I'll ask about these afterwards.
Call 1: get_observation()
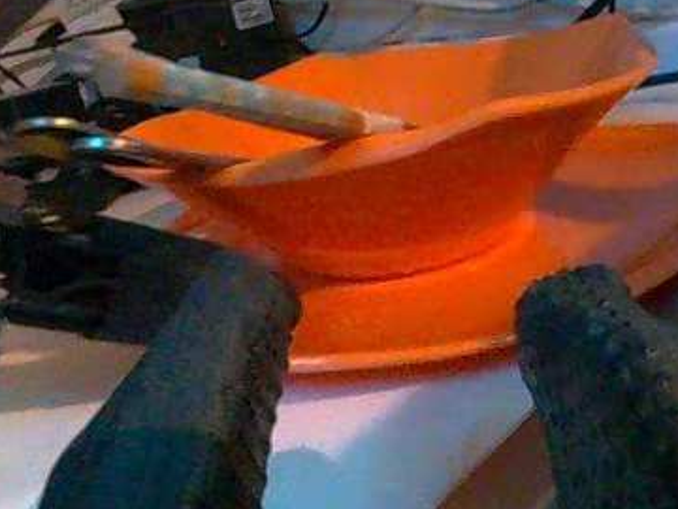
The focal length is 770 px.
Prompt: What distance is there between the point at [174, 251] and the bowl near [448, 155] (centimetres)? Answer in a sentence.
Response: The bowl near [448, 155] lies at a distance from the point at [174, 251] of about 8.4 cm.

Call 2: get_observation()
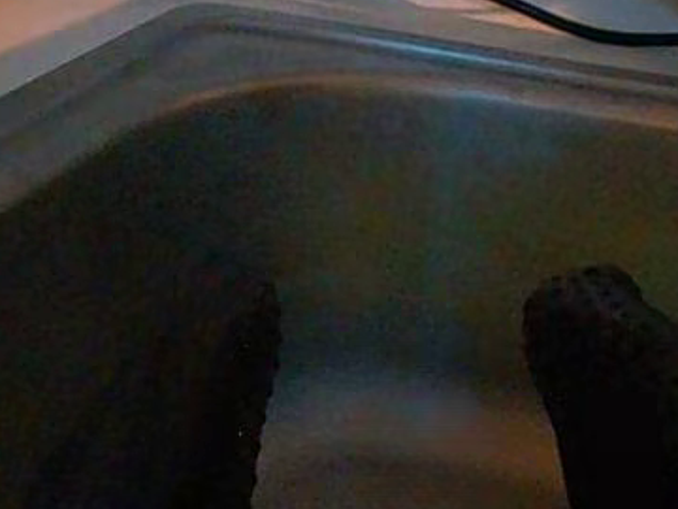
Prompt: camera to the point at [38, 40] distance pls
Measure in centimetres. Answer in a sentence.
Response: From the viewpoint of this photo, the point at [38, 40] is 28.3 cm away.

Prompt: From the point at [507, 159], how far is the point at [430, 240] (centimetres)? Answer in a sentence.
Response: The distance separating the point at [507, 159] and the point at [430, 240] is roughly 4.4 cm.

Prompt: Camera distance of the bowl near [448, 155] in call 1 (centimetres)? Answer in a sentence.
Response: By my estimate, the bowl near [448, 155] in call 1 is 19.9 cm from the camera.

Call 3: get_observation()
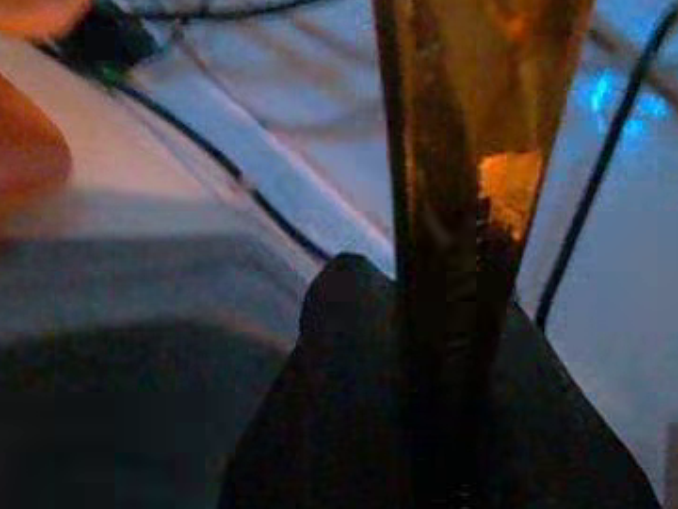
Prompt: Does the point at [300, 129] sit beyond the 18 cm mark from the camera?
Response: yes

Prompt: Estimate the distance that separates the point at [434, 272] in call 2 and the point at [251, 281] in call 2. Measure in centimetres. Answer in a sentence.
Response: The distance from the point at [434, 272] in call 2 to the point at [251, 281] in call 2 is 21.9 cm.

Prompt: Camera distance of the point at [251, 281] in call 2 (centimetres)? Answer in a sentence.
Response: The point at [251, 281] in call 2 appears at a camera distance of 9.0 cm.

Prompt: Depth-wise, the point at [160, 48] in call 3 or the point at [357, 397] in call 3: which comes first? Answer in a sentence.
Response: Comparing how far the point at [160, 48] in call 3 and the point at [357, 397] in call 3 are from the camera, the nearer is the point at [357, 397] in call 3.

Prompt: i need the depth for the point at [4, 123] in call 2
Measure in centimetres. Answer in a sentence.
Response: Looking through the camera, the point at [4, 123] in call 2 is about 20.9 cm away.

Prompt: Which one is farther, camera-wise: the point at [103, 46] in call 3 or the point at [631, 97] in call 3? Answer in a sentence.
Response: Between the point at [103, 46] in call 3 and the point at [631, 97] in call 3, the one lying at greater depth is the point at [103, 46] in call 3.

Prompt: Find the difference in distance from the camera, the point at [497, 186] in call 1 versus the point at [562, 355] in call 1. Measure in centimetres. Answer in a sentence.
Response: The extra depth of the point at [497, 186] in call 1 over the point at [562, 355] in call 1 is 12.6 cm.

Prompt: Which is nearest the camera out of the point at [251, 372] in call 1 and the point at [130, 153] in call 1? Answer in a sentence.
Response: In the comparison between the point at [251, 372] in call 1 and the point at [130, 153] in call 1, the closer to the camera is the point at [251, 372] in call 1.

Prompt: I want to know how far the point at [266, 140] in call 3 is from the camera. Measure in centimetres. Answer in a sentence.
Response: The camera sees the point at [266, 140] in call 3 at a depth of 44.6 cm.

